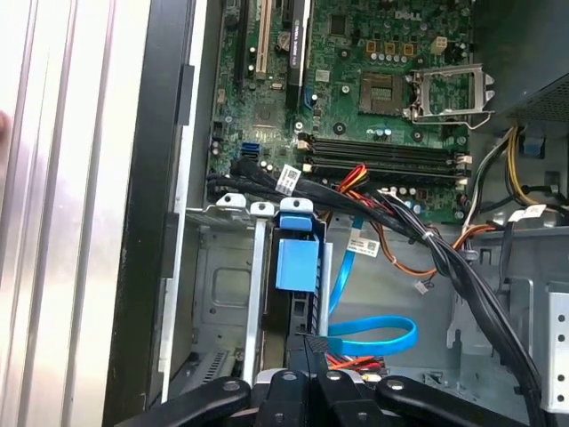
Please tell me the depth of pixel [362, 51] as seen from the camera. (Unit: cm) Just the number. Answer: 34.7
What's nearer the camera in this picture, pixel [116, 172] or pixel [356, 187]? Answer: pixel [356, 187]
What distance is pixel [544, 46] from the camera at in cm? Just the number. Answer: 26.0
